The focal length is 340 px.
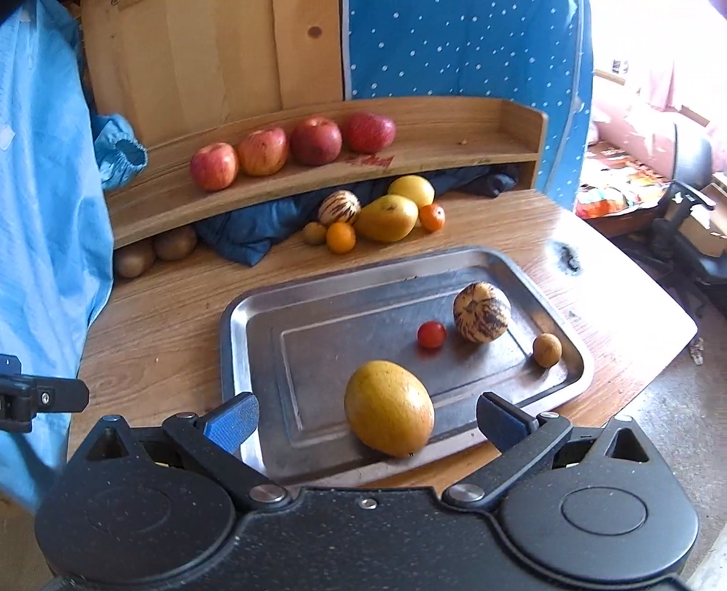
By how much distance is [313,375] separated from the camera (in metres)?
0.270

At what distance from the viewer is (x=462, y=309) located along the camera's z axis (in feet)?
0.906

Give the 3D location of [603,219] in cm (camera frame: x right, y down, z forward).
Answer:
(107.8, -42.8, 123.6)

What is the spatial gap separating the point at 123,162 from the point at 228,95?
16.8cm

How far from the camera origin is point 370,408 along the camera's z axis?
7.77 inches

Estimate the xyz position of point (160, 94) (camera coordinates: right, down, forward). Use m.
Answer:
(-0.276, -0.293, 0.320)

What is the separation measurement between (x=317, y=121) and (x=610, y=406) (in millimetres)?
455

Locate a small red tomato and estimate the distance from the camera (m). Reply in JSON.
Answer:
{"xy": [431, 335], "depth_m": 0.277}

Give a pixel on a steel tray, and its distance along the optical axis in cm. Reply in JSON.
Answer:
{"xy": [255, 318], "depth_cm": 31.2}

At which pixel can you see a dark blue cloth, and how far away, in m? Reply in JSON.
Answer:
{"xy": [255, 227], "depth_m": 0.374}

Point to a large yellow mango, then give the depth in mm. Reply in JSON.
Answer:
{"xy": [388, 406], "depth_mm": 197}

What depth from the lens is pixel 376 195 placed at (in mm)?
433

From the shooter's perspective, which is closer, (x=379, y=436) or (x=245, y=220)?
(x=379, y=436)

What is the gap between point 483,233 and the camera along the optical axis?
0.410 m

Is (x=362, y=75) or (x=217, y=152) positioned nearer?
(x=217, y=152)

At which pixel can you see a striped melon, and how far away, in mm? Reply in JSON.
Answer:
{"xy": [481, 311], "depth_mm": 258}

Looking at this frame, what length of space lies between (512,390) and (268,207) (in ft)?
1.064

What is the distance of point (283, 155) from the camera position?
1.236 ft

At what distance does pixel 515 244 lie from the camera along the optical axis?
15.45 inches

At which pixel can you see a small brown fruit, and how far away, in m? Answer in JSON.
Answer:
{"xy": [547, 349], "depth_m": 0.255}

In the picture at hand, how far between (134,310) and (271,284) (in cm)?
17.5

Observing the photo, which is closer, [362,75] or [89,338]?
[89,338]

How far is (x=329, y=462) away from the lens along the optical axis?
0.219 m
